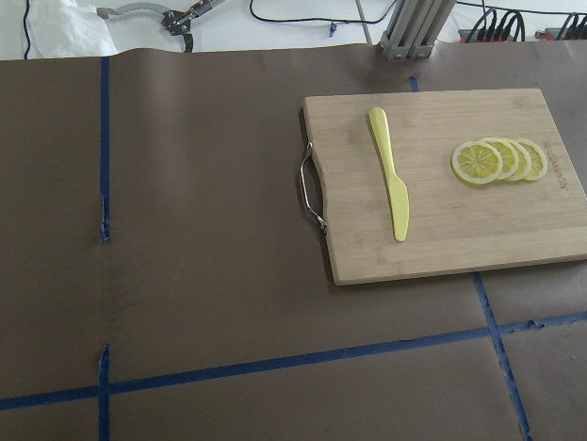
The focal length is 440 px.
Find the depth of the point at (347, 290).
About 47.3 centimeters from the camera.

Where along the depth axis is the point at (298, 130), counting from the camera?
Around 54.6 centimeters.

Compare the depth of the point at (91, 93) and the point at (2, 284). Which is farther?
The point at (91, 93) is farther.

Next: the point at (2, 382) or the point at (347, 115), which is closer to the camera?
Closer: the point at (2, 382)

